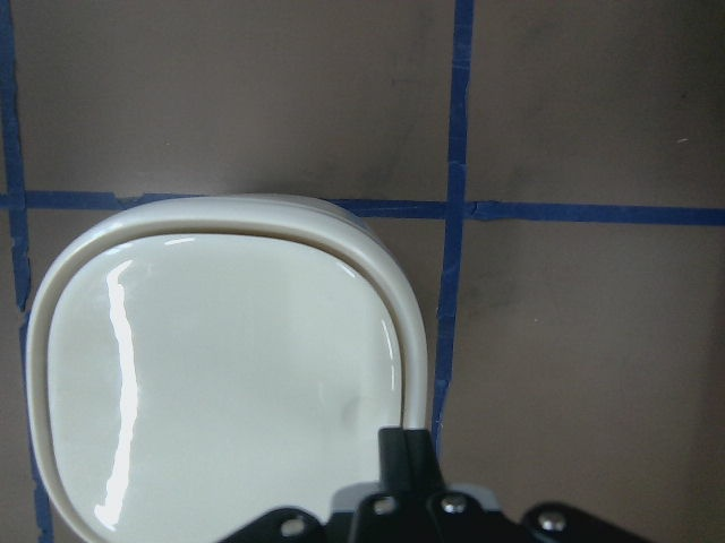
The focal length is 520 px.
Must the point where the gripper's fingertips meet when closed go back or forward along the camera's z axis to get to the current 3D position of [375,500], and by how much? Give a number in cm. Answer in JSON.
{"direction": "back", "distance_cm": 4.5}

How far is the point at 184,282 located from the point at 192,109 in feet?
0.489

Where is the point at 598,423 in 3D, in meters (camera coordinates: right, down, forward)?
(0.141, 0.096, 0.321)

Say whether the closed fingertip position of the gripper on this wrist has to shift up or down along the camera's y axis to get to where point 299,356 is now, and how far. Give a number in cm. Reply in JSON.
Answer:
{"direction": "up", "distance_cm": 3.0}

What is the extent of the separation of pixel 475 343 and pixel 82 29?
0.899ft

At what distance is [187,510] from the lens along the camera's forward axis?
0.602 feet

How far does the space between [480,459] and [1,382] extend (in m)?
0.292

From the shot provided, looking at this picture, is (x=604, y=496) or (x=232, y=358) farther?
(x=604, y=496)

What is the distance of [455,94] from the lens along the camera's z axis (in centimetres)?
28.3

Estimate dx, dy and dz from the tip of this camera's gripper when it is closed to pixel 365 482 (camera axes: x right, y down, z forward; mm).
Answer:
(-12, 14, 20)

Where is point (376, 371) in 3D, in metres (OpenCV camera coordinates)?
(0.002, 0.035, 0.176)

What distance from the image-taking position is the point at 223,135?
11.19 inches

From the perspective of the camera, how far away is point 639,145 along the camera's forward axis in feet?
0.950

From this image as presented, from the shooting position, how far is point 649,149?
29.0cm

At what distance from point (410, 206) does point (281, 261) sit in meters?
0.140

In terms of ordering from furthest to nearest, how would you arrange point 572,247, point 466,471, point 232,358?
point 466,471, point 572,247, point 232,358

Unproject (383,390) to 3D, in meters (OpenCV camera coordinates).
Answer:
(0.005, 0.041, 0.177)

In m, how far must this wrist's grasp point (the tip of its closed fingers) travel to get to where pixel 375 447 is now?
0.022

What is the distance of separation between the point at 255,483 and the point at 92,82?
225 millimetres

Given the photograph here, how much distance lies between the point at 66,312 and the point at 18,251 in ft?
0.528

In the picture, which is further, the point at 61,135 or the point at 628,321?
the point at 628,321

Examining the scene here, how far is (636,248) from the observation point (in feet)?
0.986

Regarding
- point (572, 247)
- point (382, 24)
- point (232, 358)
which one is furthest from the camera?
point (572, 247)

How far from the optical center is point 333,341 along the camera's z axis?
17.4 centimetres

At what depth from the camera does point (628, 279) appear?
0.304 meters

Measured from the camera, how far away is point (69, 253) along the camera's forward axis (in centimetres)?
16.7
